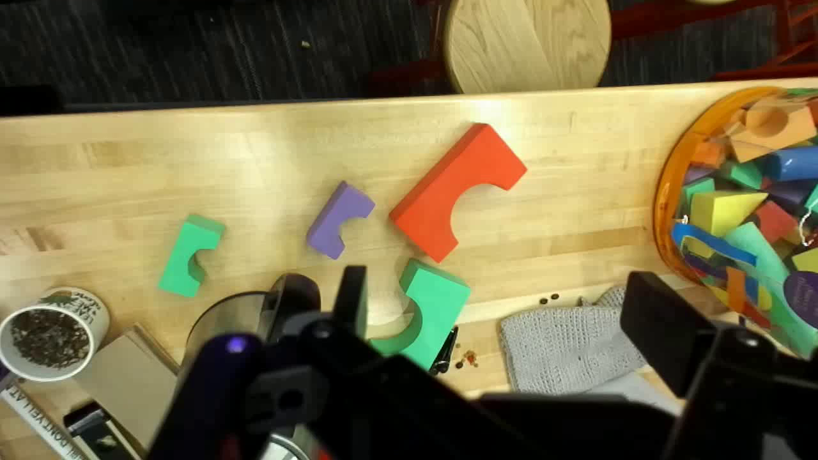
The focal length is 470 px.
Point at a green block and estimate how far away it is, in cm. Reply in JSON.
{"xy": [200, 234], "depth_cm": 47.1}
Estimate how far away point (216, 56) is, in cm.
135.1
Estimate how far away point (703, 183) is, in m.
0.585
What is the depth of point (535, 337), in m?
0.638
